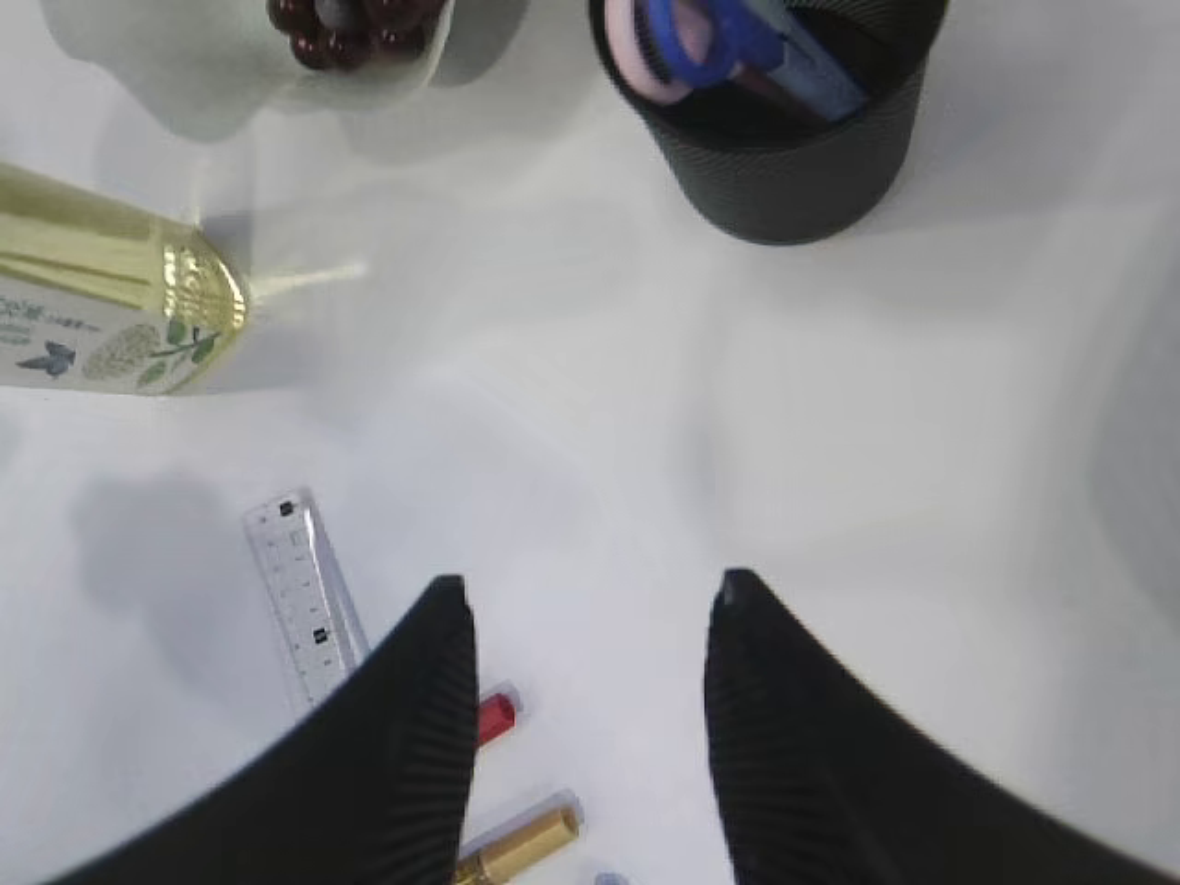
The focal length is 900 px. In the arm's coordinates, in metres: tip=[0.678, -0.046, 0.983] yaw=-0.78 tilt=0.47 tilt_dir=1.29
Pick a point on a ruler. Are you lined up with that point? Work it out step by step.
Ruler: pixel (284, 530)
Spot straight below the gripper: (706, 473)
Offset right in the image: about -0.161 m
Offset up in the image: about -0.025 m
Image right, in the arm's axes = (cos(yaw), sin(yaw)) = (cos(-0.78), sin(-0.78)) = (0.711, -0.703)
Image up, in the arm's axes = (-sin(yaw), cos(yaw)) = (0.703, 0.711)
Move = offset right * image right + offset up * image up = -0.161 * (0.711, -0.703) + (-0.025) * (0.703, 0.711) = (-0.132, 0.095) m
Goal = tip + move = (0.678, -0.046) + (-0.132, 0.095) = (0.546, 0.049) m
Length of the move = sqrt((-0.132)^2 + 0.095^2) = 0.163 m
Lined up (within 0.02 m)? 0.163 >= 0.02, so no
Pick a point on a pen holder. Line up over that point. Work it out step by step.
Pen holder: pixel (777, 183)
Spot straight below the gripper: (706, 473)
Offset right in the image: about 0.024 m
Offset up in the image: about 0.083 m
Image right, in the arm's axes = (cos(yaw), sin(yaw)) = (cos(-0.78), sin(-0.78)) = (0.711, -0.703)
Image up, in the arm's axes = (-sin(yaw), cos(yaw)) = (0.703, 0.711)
Move = offset right * image right + offset up * image up = 0.024 * (0.711, -0.703) + 0.083 * (0.703, 0.711) = (0.075, 0.042) m
Goal = tip + move = (0.678, -0.046) + (0.075, 0.042) = (0.753, -0.004) m
Length of the move = sqrt(0.075^2 + 0.042^2) = 0.086 m
Lined up to begin with (within 0.02 m)? 0.086 >= 0.02, so no
